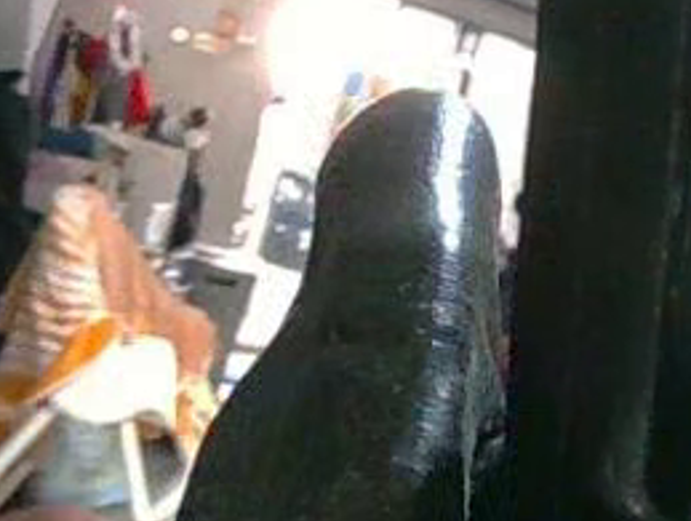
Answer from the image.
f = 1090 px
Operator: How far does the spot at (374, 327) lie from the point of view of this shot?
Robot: Maybe 68 mm.
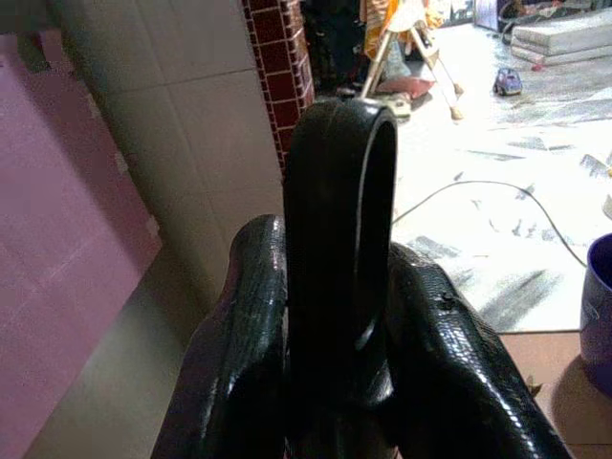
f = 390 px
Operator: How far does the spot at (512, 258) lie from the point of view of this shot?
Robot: Maybe 1230 mm.
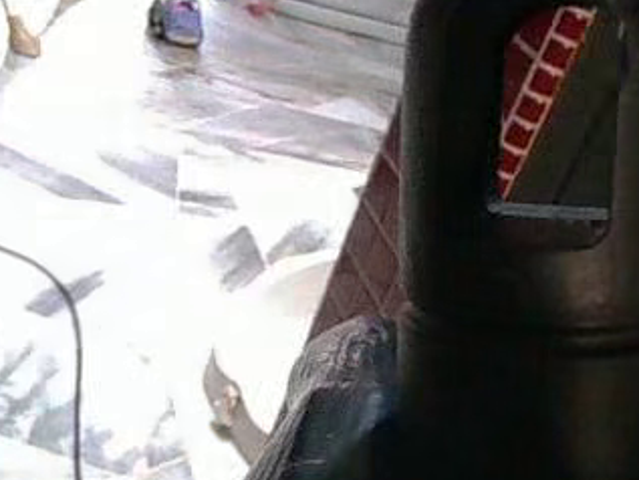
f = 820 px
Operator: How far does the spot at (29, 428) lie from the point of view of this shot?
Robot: Maybe 1064 mm.
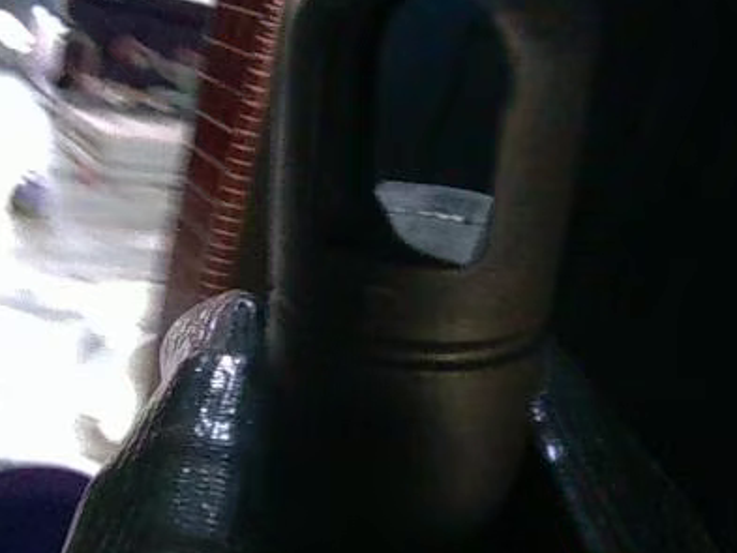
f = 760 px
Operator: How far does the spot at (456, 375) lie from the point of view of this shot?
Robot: Maybe 58 mm.
